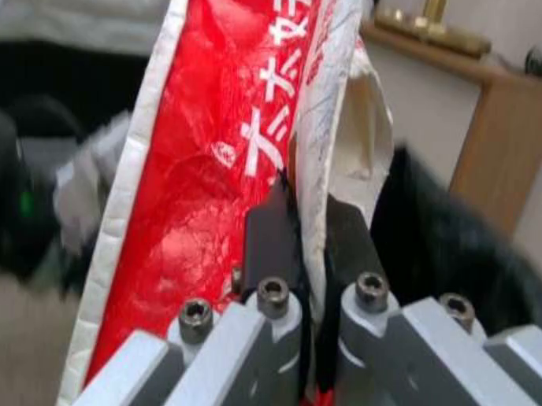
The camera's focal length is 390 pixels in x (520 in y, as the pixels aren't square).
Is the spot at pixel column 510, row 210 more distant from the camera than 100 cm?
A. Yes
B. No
B

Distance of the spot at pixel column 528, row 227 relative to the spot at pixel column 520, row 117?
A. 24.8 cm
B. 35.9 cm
A

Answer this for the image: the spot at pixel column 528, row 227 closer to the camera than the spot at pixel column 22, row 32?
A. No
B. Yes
A

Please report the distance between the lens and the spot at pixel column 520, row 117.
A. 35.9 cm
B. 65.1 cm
B

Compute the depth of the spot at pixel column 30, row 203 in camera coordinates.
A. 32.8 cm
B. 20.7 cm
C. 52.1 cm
B

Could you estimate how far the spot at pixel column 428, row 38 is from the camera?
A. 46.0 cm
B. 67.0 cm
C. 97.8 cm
B

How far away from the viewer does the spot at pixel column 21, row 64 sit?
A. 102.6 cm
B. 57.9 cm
B

